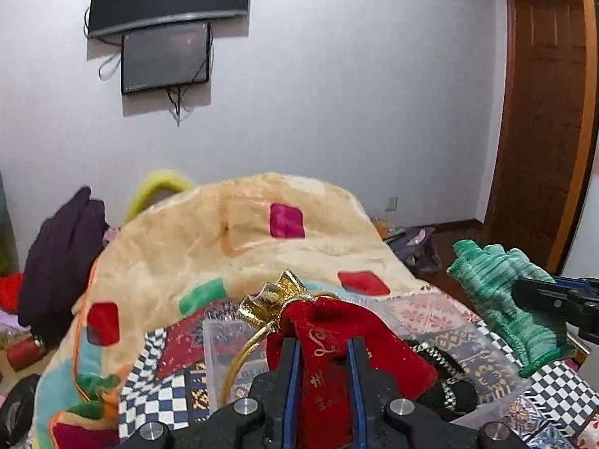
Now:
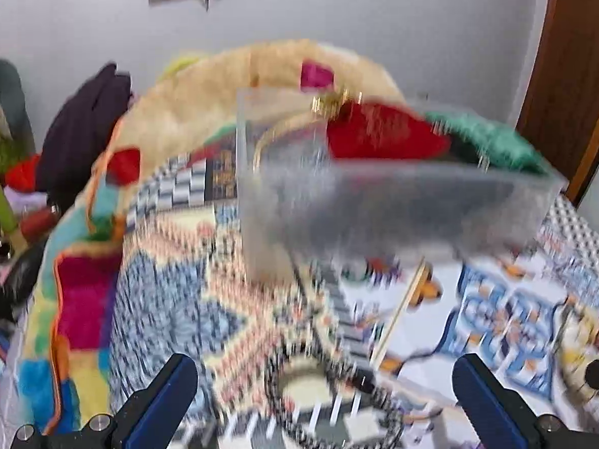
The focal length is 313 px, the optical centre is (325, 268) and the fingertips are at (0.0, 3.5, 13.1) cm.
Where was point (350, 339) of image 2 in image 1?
out of view
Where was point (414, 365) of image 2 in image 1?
out of view
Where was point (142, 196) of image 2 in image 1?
[130, 391]
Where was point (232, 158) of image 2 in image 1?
[206, 375]
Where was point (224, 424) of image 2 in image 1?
out of view
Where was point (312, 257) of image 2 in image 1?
out of view
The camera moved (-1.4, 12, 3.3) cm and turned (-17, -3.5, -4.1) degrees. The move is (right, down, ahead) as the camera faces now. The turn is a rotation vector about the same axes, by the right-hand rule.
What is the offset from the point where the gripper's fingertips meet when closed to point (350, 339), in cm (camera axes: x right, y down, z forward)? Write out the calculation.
In image 1: out of view, so can't triangulate
Depth ≈ 16.9 cm
Right of the camera = (x - centre x) · depth / focal length = (350 - 325) · 16.9 / 313 = 1.3 cm
Down from the camera = (y - centre y) · depth / focal length = (339 - 268) · 16.9 / 313 = 3.8 cm
From the fingertips = (right, down, depth) - fingertips = (1.3, 3.8, 16.9) - (0.0, 3.5, 13.1) = (1.3, 0.3, 3.8) cm
Would closing now pinch that exact spot? no
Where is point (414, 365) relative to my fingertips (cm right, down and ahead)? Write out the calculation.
In image 1: out of view, so can't triangulate
Depth ≈ 16.0 cm
Right of the camera ≈ 4.8 cm
Down from the camera ≈ 5.3 cm
From the fingertips = (right, down, depth) - fingertips = (4.8, 5.3, 16.0) - (0.0, 3.5, 13.1) = (4.8, 1.8, 2.9) cm
Would closing now pinch that exact spot? no
